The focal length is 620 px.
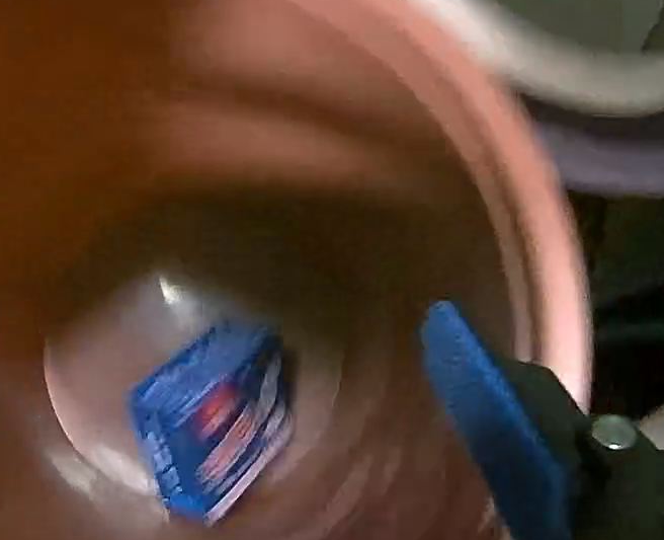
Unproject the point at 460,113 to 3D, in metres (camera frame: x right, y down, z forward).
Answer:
(0.034, -0.039, 0.157)

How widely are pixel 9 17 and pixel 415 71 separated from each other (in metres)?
0.132

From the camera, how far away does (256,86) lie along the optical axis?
8.29 inches

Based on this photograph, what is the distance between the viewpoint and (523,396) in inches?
3.55

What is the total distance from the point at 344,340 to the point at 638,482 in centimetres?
23.3

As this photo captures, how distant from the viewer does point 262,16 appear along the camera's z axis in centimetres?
17.6

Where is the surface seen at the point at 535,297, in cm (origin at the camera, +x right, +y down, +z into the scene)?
(5.1, 0.8, 15.0)

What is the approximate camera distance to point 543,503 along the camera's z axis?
7.6 cm

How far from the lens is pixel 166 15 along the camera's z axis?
0.607 ft

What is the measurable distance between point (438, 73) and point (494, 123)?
2.0 centimetres

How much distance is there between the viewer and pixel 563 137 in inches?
12.80

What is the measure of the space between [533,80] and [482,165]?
0.176 metres

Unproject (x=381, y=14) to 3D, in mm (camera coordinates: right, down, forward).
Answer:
(15, -68, 158)

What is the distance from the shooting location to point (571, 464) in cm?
7.7

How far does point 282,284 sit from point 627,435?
233 mm

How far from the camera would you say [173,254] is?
302 millimetres

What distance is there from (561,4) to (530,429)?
451mm

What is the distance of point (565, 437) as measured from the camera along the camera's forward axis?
82 mm
